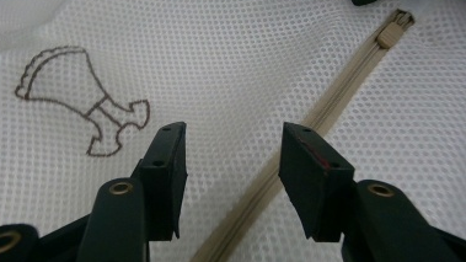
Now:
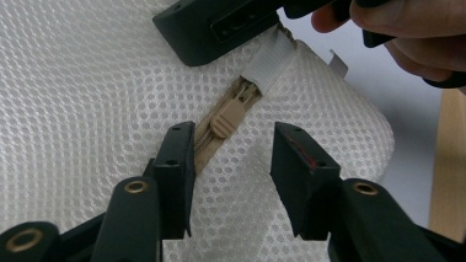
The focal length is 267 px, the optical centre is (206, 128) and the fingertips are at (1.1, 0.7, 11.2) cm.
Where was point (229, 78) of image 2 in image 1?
[389, 10]
